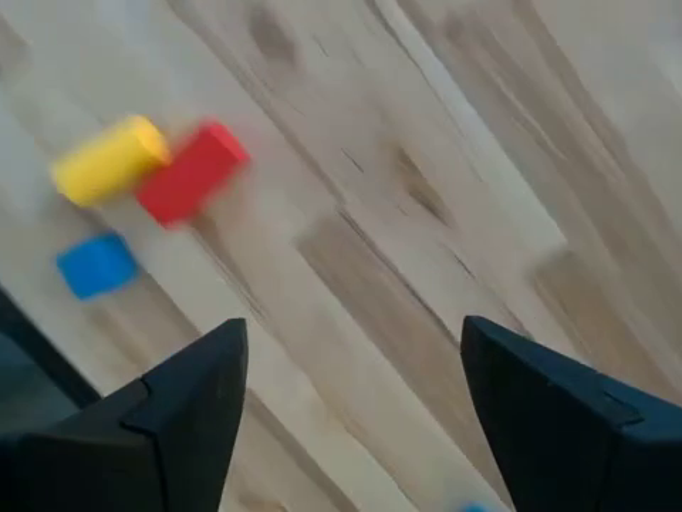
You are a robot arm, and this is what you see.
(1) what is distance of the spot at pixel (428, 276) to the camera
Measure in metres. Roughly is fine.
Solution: approximately 0.29 m
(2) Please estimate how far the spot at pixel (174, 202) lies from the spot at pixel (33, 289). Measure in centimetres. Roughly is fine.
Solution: approximately 14 cm
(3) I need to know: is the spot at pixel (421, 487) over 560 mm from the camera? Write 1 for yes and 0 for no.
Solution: 0
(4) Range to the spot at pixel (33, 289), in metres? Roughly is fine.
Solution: approximately 0.30 m
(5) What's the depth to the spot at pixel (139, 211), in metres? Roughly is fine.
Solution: approximately 0.29 m
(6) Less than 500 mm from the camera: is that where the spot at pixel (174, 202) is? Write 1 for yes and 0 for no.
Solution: 1
